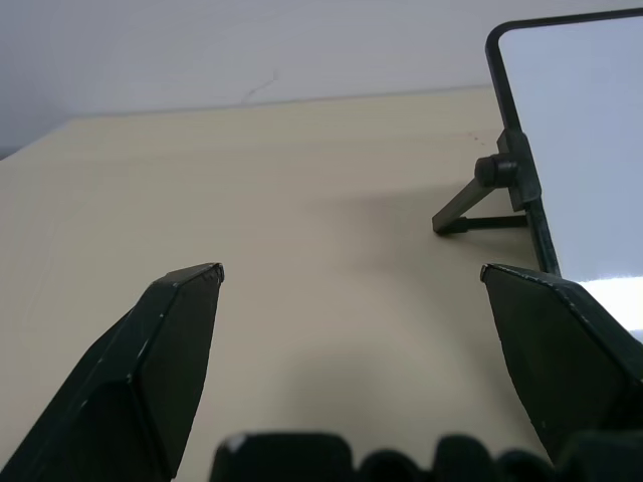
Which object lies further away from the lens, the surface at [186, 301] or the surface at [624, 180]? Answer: surface at [624, 180]
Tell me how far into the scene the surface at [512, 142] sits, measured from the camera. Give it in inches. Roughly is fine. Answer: 6
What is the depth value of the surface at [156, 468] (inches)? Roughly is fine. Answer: 3
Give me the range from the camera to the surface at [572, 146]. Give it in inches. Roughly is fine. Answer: 6
